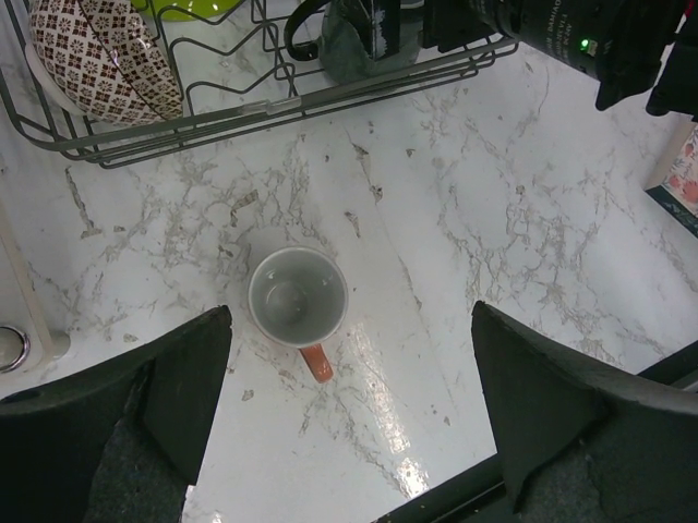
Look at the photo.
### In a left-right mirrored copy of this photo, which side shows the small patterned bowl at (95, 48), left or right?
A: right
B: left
A

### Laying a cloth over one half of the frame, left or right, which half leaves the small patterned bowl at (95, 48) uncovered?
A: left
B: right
B

